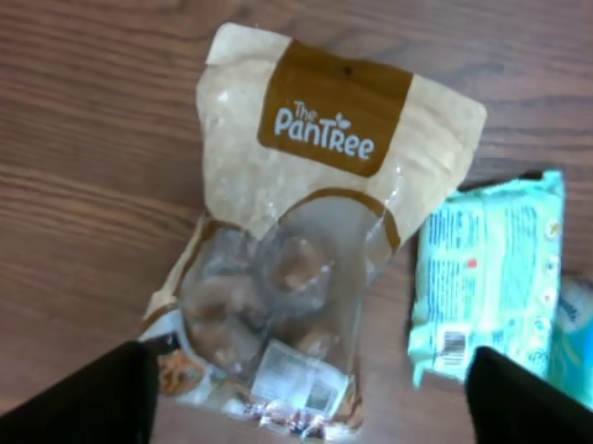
(1) What distance separates the white label at (297, 380) from the camera?
Solution: About 222 millimetres.
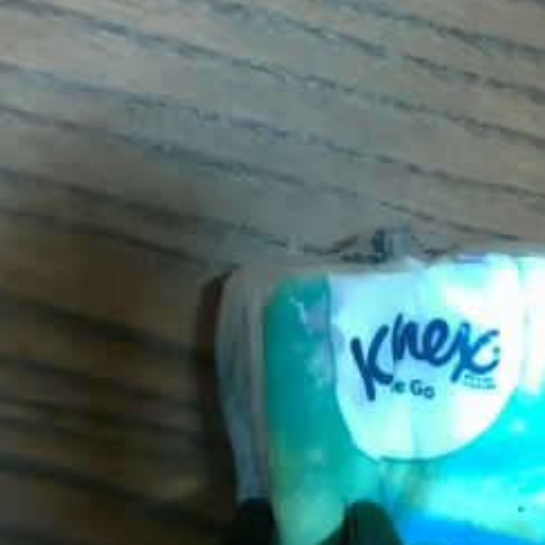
(2) What distance separates the white label at (425, 322) from the camera?
Solution: About 84 millimetres.
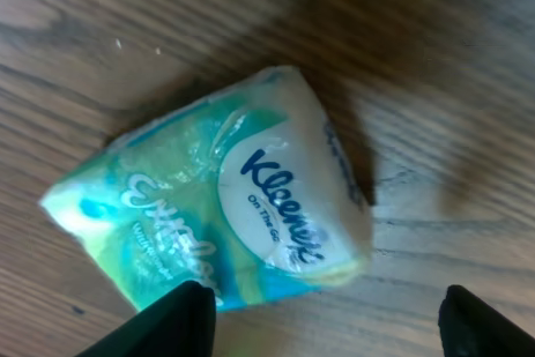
(3) What distance separates the Kleenex pack at (217, 200) from the camera?
Solution: About 86 millimetres.
